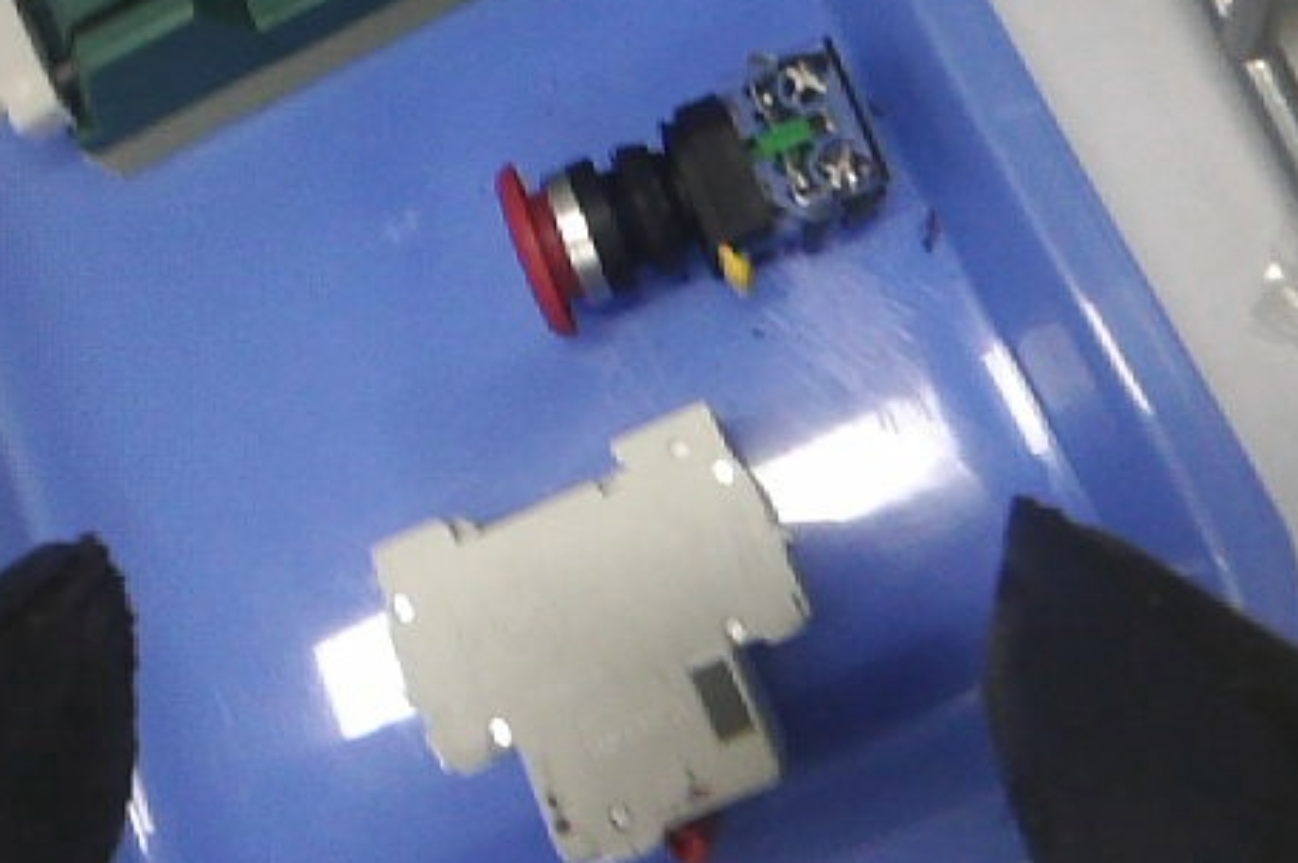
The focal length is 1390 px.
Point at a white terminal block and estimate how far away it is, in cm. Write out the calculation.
Pixel: (572, 634)
Endpoints: (427, 736), (793, 574)
Apparent size = √((793 − 427)² + (736 − 574)²) = 400 px
True size ≈ 7.5 cm
Depth = focal length × true size / apparent size = 1390 × 7.5 / 400 = 26.1 cm
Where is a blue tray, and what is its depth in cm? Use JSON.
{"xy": [262, 353], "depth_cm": 32.3}
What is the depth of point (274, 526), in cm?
31.4
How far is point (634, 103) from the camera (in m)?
0.318
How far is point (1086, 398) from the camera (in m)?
0.273
